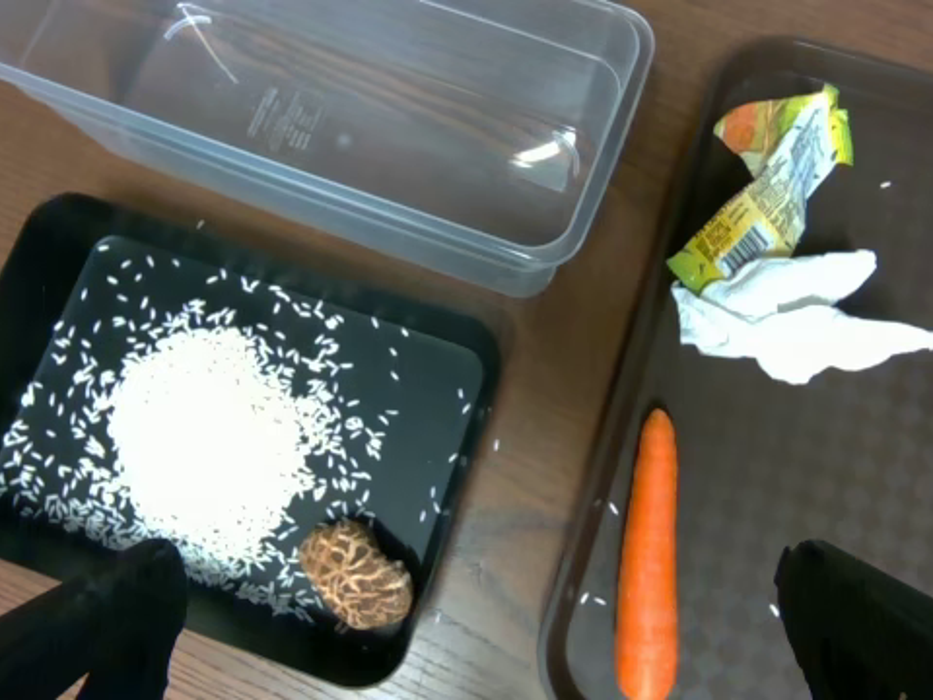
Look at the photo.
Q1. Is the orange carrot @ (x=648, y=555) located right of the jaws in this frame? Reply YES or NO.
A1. YES

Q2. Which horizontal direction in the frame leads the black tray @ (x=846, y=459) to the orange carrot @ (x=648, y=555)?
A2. left

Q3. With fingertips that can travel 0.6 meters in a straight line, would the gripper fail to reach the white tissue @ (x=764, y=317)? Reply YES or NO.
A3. NO

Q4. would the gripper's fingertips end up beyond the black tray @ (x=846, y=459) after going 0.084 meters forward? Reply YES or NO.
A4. NO

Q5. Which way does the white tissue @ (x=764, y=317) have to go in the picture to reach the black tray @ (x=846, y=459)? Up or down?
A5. down

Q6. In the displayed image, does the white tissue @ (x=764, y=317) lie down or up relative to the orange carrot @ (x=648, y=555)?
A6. up

